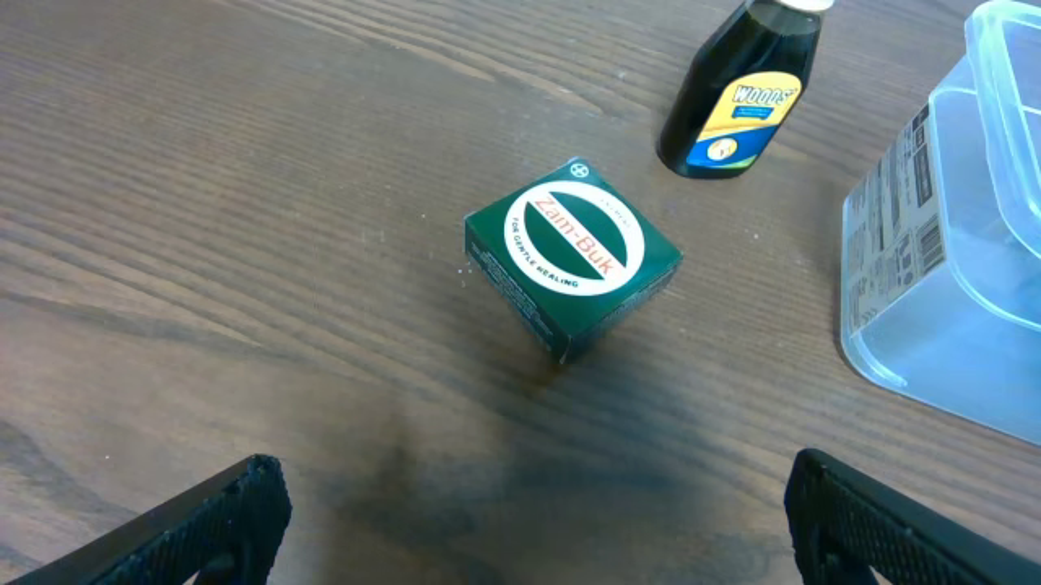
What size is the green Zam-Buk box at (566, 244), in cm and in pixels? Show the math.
True size ≈ 6.6 cm
Edges: (521, 190), (624, 314)
Size in pixels = √((624 − 521)² + (314 − 190)²) = 161 px
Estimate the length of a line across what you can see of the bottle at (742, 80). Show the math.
True size ≈ 4.9 cm
Edges: (695, 57), (793, 105)
Size in pixels = √((793 − 695)² + (105 − 57)²) = 109 px
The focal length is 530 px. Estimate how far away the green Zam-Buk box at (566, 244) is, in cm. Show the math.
Depth = focal length × true size / size in pixels = 530 × 6.6 / 161 = 21.7 cm
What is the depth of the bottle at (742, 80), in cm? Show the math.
Depth = focal length × true size / size in pixels = 530 × 4.9 / 109 = 23.8 cm
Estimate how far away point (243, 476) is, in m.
0.08
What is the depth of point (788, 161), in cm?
28.7
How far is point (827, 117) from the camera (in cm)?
31.1
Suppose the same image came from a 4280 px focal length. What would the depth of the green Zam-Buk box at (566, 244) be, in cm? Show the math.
Depth = focal length × true size / size in pixels = 4280 × 6.6 / 161 = 175.5 cm
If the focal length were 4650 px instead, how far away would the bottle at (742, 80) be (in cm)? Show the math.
Depth = focal length × true size / size in pixels = 4650 × 4.9 / 109 = 209.0 cm
